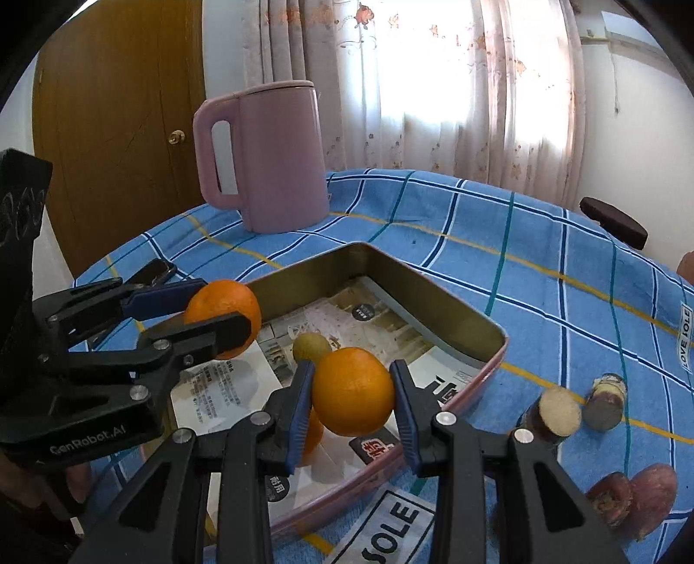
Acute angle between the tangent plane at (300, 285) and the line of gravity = 4°
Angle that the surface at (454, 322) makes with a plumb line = 3°
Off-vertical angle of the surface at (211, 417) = 90°
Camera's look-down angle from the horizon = 36°
